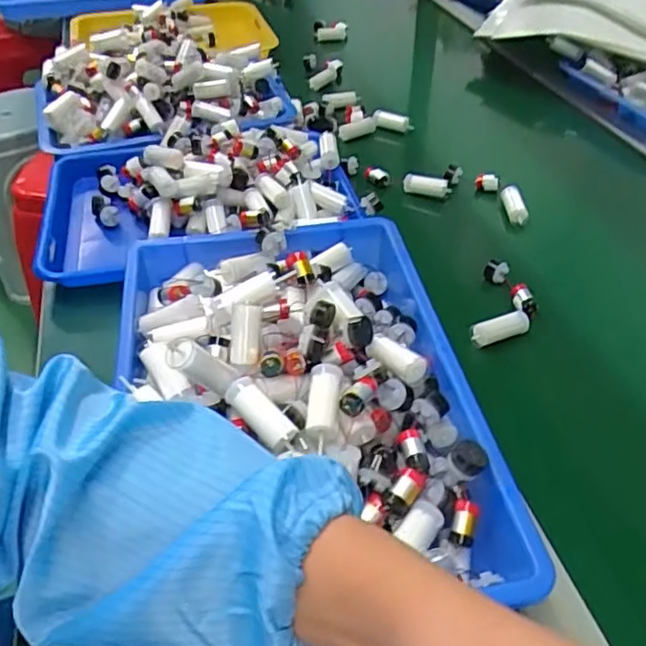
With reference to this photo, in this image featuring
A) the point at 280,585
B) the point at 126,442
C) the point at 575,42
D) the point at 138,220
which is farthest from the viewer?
the point at 575,42

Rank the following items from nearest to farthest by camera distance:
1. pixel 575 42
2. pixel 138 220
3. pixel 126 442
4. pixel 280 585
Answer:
1. pixel 280 585
2. pixel 126 442
3. pixel 138 220
4. pixel 575 42

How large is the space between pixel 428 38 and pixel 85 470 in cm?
151.8

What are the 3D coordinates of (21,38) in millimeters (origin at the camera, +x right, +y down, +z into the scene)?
(-1065, -1004, 2212)

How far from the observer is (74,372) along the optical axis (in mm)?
330

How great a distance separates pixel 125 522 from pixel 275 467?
0.07 metres

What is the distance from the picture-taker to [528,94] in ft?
3.51

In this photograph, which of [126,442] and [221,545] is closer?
[221,545]

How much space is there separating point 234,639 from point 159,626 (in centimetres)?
3.4

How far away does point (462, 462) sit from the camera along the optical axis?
0.39 meters

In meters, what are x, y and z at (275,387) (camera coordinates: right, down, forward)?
(-0.031, 0.043, 0.417)

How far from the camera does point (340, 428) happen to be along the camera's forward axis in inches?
15.70

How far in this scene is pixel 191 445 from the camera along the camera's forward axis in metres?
0.31

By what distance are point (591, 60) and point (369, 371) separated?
2.699ft

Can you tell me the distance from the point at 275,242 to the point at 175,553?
0.29m

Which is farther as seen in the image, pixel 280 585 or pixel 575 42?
pixel 575 42

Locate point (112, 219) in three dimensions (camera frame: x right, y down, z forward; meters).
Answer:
(-0.229, -0.112, 0.680)

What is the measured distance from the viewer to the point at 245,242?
56.2cm

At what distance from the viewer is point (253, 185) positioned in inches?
26.83

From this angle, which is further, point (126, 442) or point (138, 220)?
point (138, 220)

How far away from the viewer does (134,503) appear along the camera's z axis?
288 millimetres

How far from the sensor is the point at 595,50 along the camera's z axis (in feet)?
3.30

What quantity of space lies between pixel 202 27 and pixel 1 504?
41.93 inches
